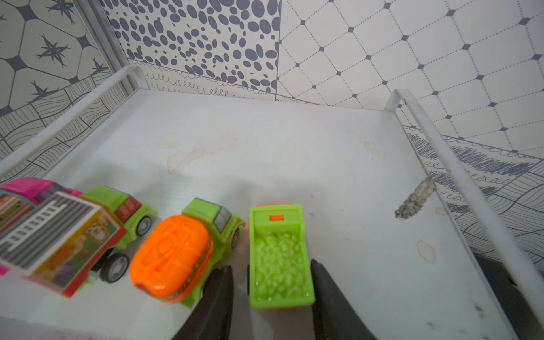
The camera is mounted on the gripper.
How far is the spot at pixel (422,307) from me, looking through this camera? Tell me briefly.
Roughly 3.7 in from the viewpoint.
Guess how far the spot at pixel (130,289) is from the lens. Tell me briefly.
The camera is 3.8 in from the spot at pixel (130,289).
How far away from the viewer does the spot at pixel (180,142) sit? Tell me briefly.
6.5 in from the camera.
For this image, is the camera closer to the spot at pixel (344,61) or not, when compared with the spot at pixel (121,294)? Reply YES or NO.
NO
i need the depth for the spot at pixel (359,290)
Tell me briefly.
It's about 3.9 in away.
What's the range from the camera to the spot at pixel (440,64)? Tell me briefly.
It's roughly 9.9 in from the lens.
